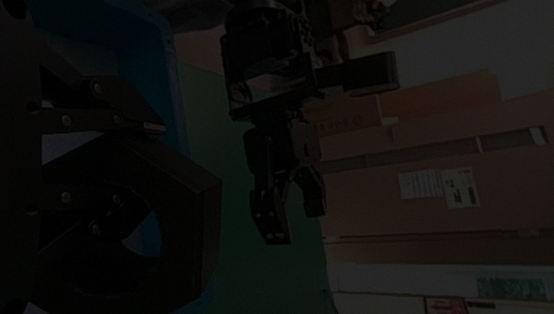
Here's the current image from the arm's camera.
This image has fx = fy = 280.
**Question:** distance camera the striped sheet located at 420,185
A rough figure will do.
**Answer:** 2.2 metres.

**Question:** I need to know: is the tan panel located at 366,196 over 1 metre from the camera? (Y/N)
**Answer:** Y.

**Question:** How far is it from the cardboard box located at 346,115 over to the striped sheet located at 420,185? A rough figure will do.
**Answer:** 0.8 metres.

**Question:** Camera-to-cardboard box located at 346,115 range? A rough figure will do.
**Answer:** 2.4 metres.

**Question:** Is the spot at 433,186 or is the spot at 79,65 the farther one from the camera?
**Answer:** The spot at 433,186.

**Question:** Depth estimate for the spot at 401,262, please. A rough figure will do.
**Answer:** 2.1 metres.

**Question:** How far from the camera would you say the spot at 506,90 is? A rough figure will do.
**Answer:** 2.2 metres.

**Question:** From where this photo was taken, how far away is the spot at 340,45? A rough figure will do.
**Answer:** 2.4 metres.

